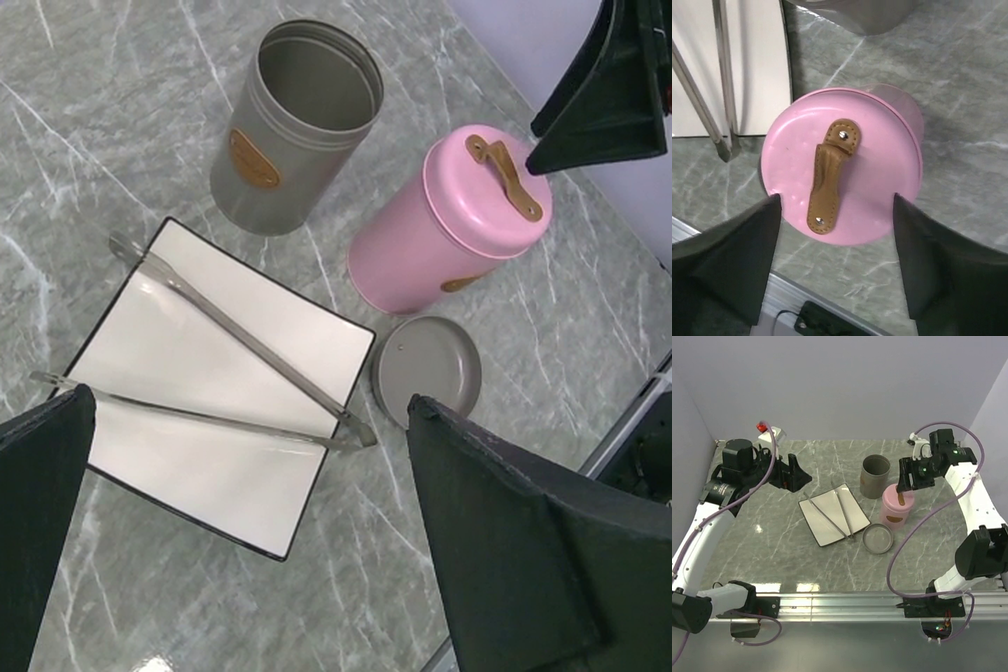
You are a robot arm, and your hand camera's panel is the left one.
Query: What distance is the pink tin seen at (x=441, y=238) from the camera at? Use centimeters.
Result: around 42.1 centimeters
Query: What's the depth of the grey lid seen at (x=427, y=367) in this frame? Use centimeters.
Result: around 53.0 centimeters
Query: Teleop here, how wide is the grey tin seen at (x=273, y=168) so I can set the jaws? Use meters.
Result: around 0.092 meters
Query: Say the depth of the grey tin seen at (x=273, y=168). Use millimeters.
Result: around 431 millimeters
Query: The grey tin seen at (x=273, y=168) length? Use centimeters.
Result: around 18.2 centimeters
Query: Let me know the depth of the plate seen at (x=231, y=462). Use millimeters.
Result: around 437 millimeters
